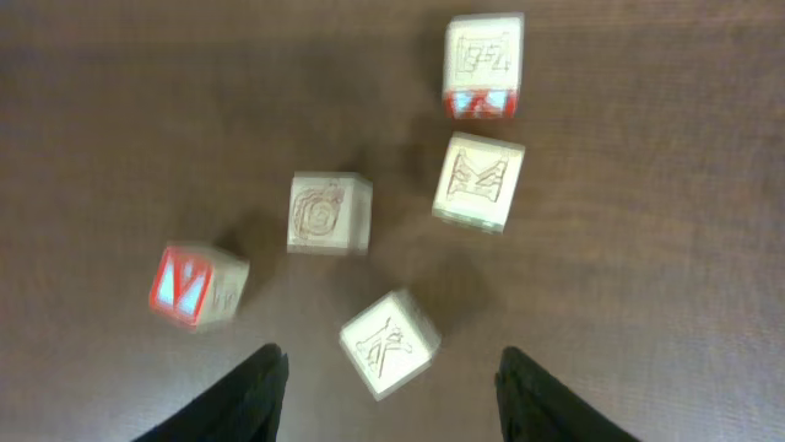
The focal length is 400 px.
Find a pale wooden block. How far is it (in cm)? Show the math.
Location: (390, 338)
Endpoints: (368, 310), (414, 376)
Apparent size = sqrt((414 - 368)^2 + (376 - 310)^2) = 80 px
Real size: about 3.3 cm
Distance from the camera = focal length * real size / apparent size = 400 * 3.3 / 80 = 16.5 cm
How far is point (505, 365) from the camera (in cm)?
8.8
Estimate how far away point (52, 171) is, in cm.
25.8
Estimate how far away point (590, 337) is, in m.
0.175
